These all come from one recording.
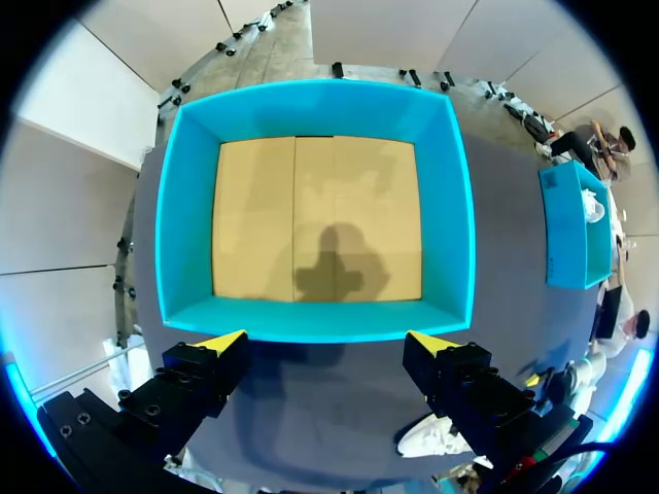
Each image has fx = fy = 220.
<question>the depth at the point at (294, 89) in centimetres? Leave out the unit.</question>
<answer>21.3</answer>
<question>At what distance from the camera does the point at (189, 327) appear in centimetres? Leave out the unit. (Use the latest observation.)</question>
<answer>20.3</answer>
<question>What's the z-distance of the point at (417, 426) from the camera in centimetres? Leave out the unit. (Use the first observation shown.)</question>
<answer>32.2</answer>
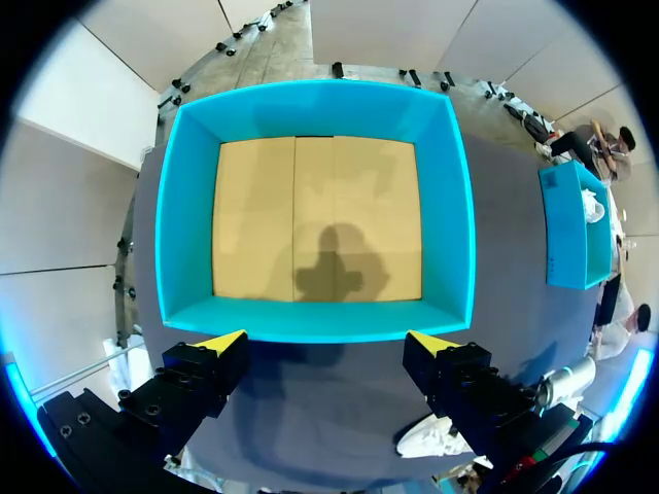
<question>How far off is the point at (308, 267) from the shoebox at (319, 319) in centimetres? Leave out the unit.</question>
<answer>10.3</answer>
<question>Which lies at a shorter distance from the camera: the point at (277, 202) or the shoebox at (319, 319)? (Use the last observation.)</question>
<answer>shoebox at (319, 319)</answer>
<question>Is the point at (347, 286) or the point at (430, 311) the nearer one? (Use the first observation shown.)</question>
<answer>point at (430, 311)</answer>
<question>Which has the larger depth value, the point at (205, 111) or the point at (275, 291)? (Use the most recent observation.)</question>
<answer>point at (275, 291)</answer>
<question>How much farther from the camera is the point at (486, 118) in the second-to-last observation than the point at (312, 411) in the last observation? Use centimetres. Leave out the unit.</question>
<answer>76.1</answer>
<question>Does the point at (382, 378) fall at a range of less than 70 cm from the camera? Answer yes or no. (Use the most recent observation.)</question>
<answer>yes</answer>
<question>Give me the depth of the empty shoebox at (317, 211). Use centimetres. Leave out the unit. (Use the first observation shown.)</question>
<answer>33.9</answer>
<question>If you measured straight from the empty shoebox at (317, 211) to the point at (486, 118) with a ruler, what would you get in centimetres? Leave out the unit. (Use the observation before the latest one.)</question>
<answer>176.4</answer>
